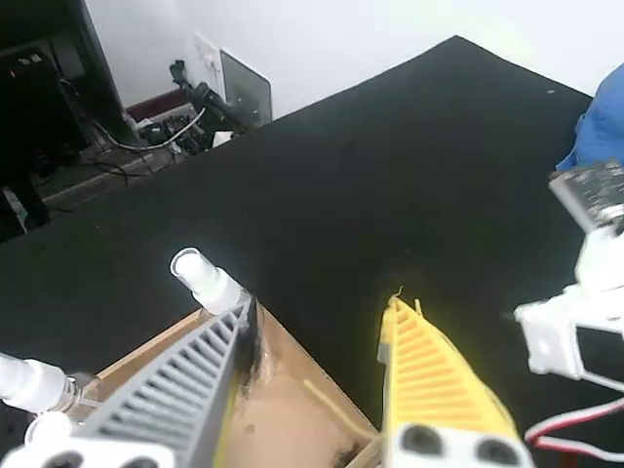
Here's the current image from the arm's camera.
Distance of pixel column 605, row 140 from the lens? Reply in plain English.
466 mm.
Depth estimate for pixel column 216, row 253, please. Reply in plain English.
Roughly 447 mm from the viewpoint.
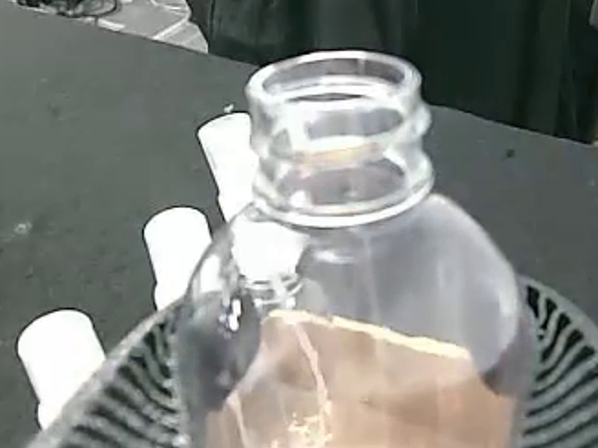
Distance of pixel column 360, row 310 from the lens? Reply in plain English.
103 mm.
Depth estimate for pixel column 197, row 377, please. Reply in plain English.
Roughly 110 mm from the viewpoint.
